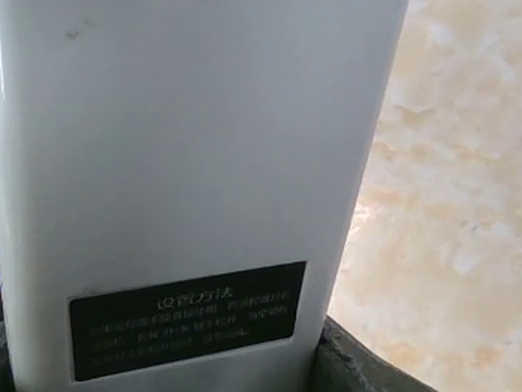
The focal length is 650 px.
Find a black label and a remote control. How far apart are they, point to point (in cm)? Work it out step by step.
Black label: pixel (187, 320), depth ≈ 9.9 cm
Remote control: pixel (181, 163), depth ≈ 8.3 cm
Difference in the image plane ≈ 2.2 cm
Depth difference = 9.9 - 8.3 = 1.6 cm
Total distance = √(difference in the image plane² + depth difference²) = √(2.2² + 1.6²) = 2.7 cm
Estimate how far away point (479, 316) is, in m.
0.37
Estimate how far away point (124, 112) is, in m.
0.08
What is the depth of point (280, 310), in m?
0.10
